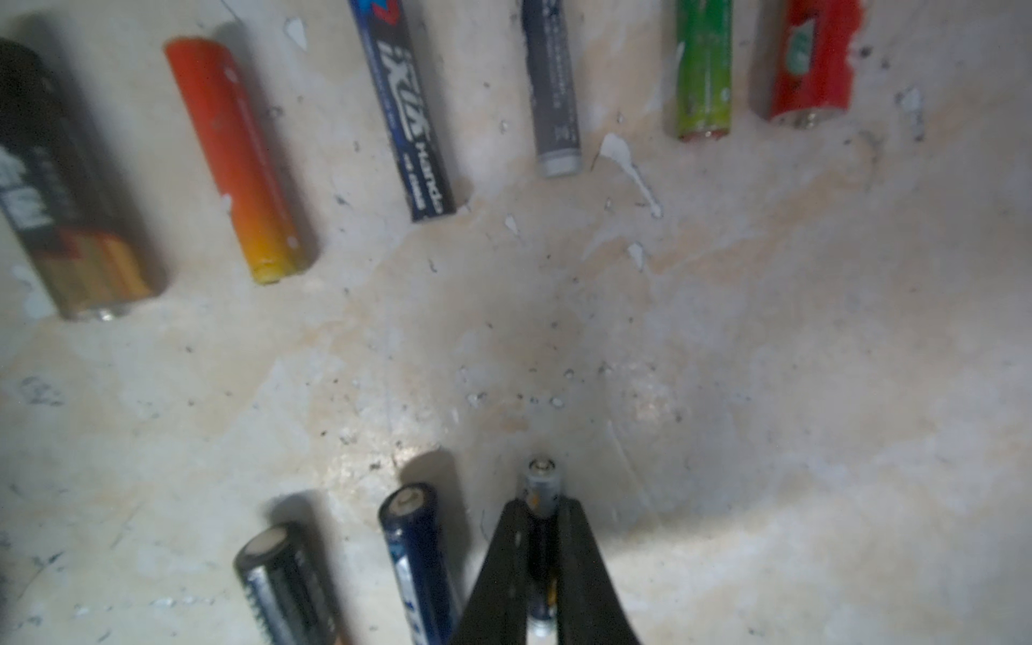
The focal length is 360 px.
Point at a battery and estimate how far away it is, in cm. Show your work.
Position in the image: (410, 522)
Opposite edges: (394, 570), (444, 561)
Span in pixels = √((444 - 394)² + (570 - 561)²) = 51 px
Physical span ≈ 1.1 cm
Distance from the camera = focal length · physical span / span in pixels = 360 · 1.1 / 51 = 7.8 cm
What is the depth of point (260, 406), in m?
0.089
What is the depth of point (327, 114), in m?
0.076
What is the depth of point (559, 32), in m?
0.067
